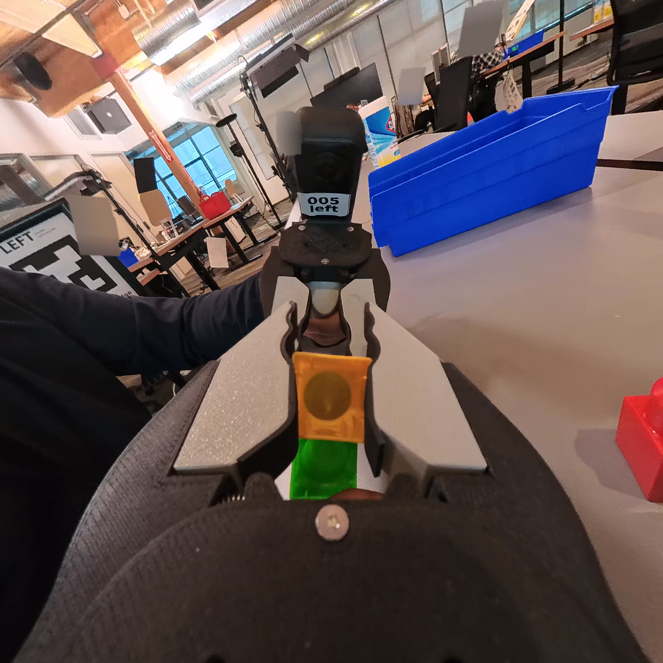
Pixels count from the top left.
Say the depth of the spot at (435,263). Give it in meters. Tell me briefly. Estimated at 0.4 meters.
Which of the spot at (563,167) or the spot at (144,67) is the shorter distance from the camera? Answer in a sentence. The closer one is the spot at (563,167).
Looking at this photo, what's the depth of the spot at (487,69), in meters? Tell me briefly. About 3.3 meters.
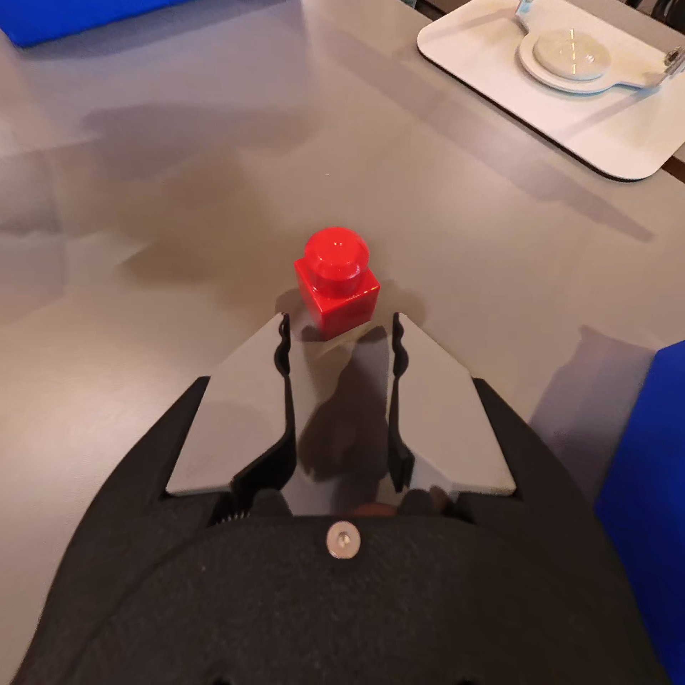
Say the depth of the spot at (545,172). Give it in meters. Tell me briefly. Estimated at 0.2 meters.
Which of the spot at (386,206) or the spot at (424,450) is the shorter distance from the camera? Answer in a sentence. The closer one is the spot at (424,450).
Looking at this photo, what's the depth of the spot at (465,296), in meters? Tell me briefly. About 0.2 meters.
